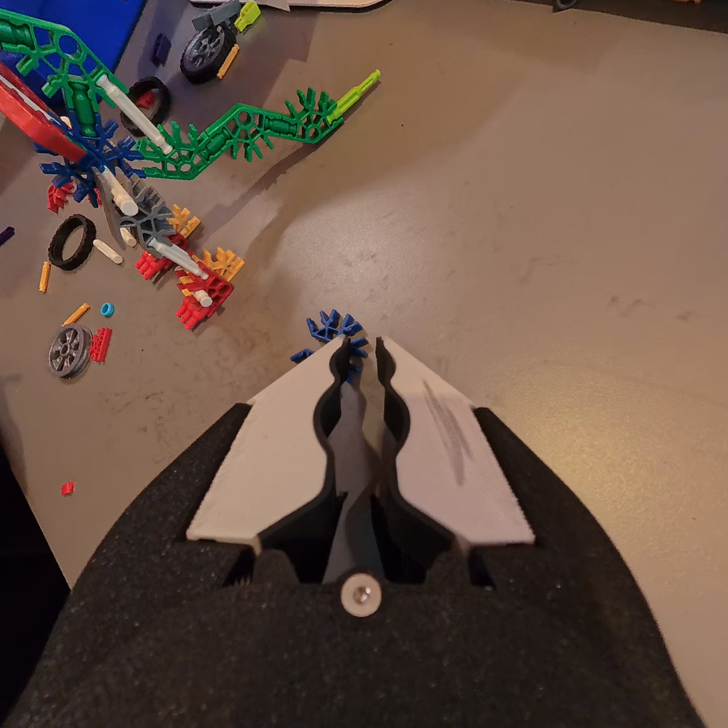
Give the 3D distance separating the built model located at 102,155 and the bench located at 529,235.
18.5 cm
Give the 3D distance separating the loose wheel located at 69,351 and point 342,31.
27.0 cm
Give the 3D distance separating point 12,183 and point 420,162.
41.5 cm
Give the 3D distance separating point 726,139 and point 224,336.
22.8 cm
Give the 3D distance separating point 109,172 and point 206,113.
15.0 cm
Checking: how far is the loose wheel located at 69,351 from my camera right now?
23.3 cm
